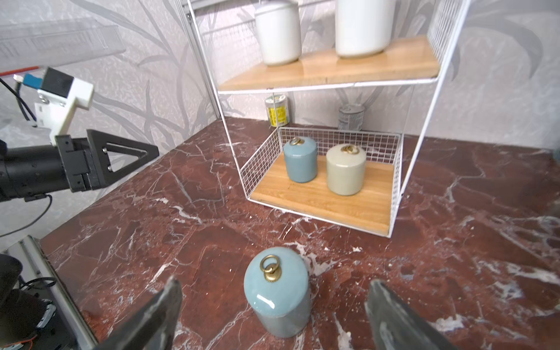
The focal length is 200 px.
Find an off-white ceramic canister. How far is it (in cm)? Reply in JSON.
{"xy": [277, 15], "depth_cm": 31.2}
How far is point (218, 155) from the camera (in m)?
0.66
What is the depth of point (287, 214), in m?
0.42
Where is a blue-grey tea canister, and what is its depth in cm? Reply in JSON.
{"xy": [277, 277], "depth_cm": 23.0}
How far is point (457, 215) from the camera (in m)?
0.35
